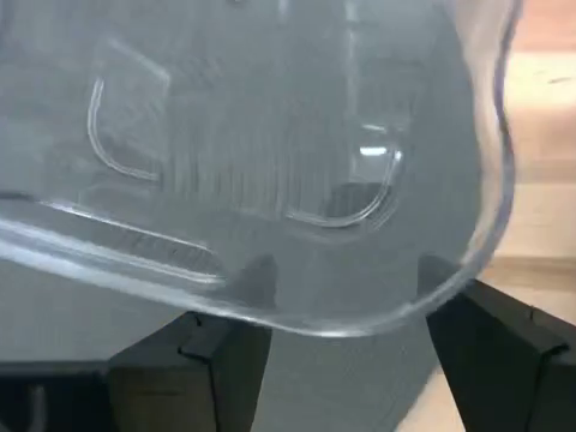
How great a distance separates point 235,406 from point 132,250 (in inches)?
6.73

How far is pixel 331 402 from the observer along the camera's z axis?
7.36 inches

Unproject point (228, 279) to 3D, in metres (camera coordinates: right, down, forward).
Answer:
(-0.033, 0.035, 0.221)

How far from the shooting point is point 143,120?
214 millimetres

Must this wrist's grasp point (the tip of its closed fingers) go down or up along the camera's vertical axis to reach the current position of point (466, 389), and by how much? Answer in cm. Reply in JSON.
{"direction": "down", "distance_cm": 1.8}

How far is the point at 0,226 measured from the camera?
0.759 ft

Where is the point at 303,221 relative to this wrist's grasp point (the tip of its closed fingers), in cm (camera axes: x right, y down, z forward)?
(-1.1, -1.5, 9.9)

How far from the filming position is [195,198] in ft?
0.71

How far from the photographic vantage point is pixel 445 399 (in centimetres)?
17.2

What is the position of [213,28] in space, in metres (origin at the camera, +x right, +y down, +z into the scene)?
(-0.037, -0.093, 0.196)

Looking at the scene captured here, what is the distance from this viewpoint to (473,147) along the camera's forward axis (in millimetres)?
187

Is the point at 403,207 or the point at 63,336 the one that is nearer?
the point at 403,207

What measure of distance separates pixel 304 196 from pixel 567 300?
13.0 centimetres

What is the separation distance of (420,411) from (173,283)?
5.58 inches

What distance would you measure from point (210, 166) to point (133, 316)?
0.09 meters

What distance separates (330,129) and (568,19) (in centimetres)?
11.8

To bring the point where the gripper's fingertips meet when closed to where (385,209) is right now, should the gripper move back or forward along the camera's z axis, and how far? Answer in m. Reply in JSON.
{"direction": "forward", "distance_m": 0.090}

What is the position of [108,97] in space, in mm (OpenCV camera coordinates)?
(-95, -63, 214)

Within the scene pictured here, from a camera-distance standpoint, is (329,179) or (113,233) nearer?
(329,179)

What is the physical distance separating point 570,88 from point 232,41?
163 millimetres

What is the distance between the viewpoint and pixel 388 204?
0.20 m

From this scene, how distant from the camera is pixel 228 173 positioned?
209 mm

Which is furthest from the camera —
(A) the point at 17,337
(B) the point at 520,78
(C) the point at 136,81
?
(A) the point at 17,337

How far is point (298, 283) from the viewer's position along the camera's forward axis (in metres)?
0.22

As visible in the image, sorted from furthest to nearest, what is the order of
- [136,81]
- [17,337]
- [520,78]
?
[17,337] > [136,81] > [520,78]

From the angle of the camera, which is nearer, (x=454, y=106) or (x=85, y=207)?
(x=454, y=106)

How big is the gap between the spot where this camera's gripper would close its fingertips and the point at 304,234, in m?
0.10
